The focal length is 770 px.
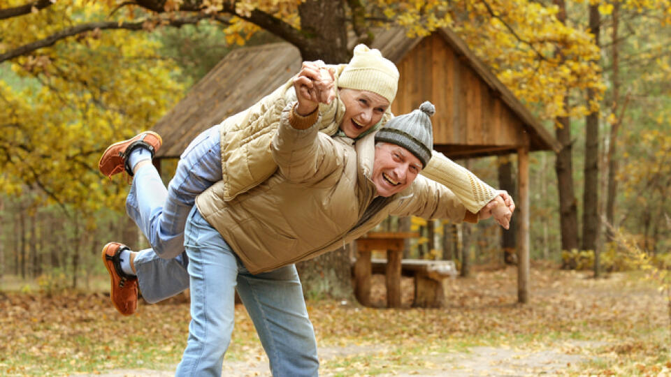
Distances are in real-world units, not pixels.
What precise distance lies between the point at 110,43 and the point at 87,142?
2.35 m

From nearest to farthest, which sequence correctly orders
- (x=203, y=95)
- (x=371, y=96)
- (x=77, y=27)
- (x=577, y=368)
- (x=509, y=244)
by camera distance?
(x=371, y=96)
(x=577, y=368)
(x=77, y=27)
(x=203, y=95)
(x=509, y=244)

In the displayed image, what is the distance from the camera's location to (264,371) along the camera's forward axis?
25.6 ft

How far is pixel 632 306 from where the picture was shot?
15336 millimetres

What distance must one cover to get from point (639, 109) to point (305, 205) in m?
28.2

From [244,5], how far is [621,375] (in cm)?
694

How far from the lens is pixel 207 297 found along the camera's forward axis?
12.4ft

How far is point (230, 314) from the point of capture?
12.6ft

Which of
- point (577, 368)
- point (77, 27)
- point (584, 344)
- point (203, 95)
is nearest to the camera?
point (577, 368)

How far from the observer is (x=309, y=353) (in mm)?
4250

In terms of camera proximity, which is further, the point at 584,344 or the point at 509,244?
the point at 509,244

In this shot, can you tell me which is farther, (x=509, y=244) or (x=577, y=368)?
(x=509, y=244)

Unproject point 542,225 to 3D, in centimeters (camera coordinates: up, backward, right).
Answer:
(-204, -4225, 1131)

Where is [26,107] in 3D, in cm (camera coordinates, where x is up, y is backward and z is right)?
(185, -1755, -700)

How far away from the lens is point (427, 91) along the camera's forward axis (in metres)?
14.6

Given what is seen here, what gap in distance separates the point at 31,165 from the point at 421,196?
1382 centimetres

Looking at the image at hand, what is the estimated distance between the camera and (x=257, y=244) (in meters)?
3.93

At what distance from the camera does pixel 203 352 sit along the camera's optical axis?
12.1ft

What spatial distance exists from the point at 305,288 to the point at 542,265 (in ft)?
49.4

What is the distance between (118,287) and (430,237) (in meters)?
20.3

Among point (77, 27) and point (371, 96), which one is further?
point (77, 27)

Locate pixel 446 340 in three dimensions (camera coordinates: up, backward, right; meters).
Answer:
(-2.09, -10.62, 1.53)

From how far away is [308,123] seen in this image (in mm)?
3182
